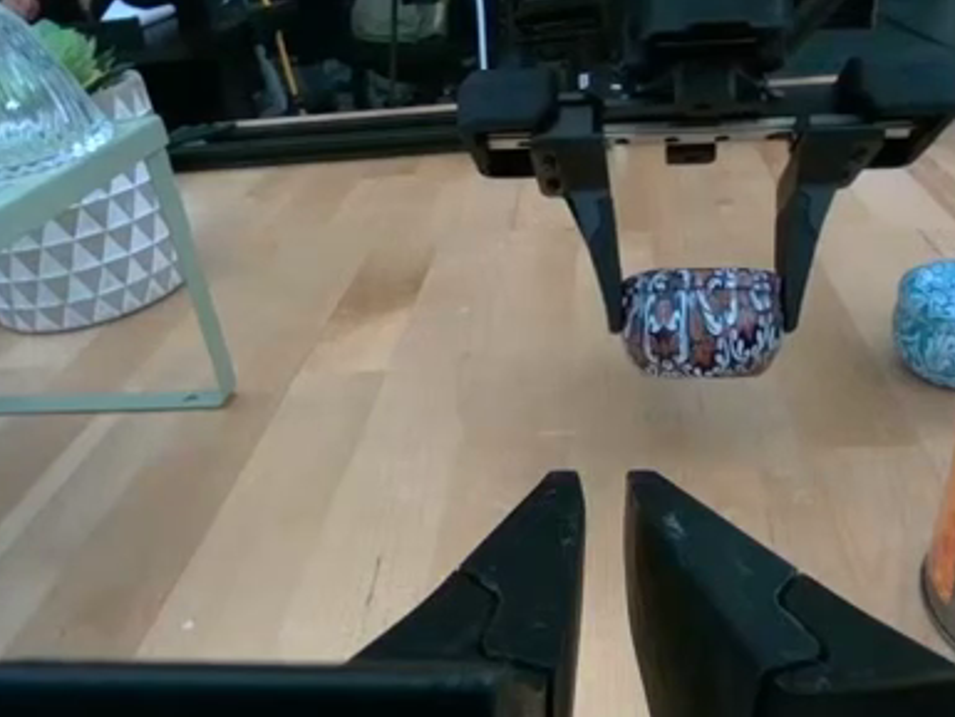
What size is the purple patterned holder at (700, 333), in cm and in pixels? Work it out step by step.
True size ≈ 5.8 cm
Edges: (626, 322), (780, 322)
Size in the image = 780 - 626 = 154 px
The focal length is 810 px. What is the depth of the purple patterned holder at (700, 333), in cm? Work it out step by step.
Distance = focal length * true size / size in the image = 810 * 5.8 / 154 = 30.5 cm
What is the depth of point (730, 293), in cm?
30.3
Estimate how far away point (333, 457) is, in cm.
35.7
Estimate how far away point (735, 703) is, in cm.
6.4
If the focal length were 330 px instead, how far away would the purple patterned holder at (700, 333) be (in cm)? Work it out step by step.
Distance = focal length * true size / size in the image = 330 * 5.8 / 154 = 12.4 cm
